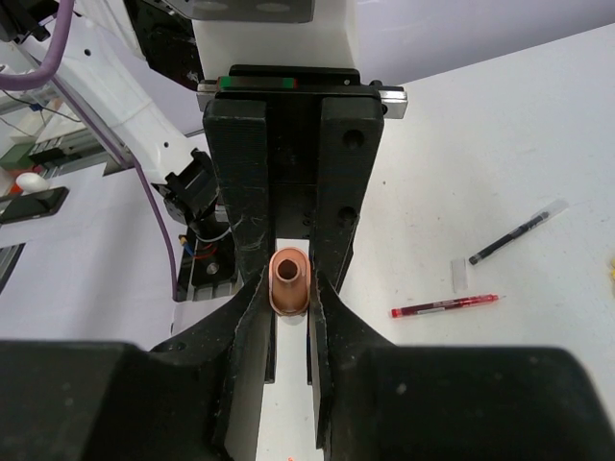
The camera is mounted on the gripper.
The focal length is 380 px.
[request] The marker located at [468, 302]: still ahead of the fingertips after they advance 87 mm in the direction they face?
[reply] yes
[request] right shift needed to reach the marker located at [468, 302]?
[reply] yes
